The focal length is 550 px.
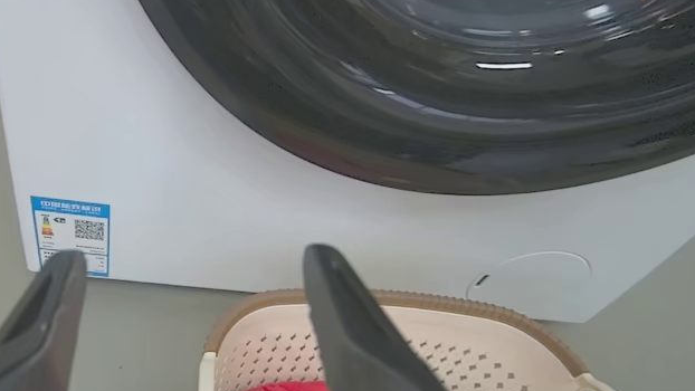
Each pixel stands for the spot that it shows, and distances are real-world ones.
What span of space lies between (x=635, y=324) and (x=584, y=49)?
1.498ft

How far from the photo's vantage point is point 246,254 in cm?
49.5

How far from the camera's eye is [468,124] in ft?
1.374

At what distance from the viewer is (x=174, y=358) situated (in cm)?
49.8

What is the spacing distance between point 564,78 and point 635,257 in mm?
267

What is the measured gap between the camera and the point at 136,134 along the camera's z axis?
1.234ft

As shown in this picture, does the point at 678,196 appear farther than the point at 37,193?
Yes

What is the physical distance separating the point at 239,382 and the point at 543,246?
1.013 ft

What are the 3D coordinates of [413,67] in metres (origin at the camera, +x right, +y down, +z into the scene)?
(0.041, -0.084, 0.391)

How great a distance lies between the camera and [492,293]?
60.9 cm

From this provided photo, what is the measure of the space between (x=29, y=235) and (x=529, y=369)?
43.5cm

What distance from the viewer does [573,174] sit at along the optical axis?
0.448m

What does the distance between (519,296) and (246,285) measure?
11.14 inches

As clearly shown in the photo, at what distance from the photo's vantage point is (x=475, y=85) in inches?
16.07

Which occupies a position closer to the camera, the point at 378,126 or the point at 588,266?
the point at 378,126

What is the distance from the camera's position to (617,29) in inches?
16.46

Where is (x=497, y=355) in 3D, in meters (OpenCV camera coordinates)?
(0.122, 0.136, 0.503)

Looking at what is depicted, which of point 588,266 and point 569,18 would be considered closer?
point 569,18

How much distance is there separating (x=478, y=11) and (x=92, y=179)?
29.5 centimetres

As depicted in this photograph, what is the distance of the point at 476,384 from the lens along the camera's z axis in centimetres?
51.2

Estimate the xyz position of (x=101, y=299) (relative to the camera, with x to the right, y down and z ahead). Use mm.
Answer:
(-241, 104, 507)
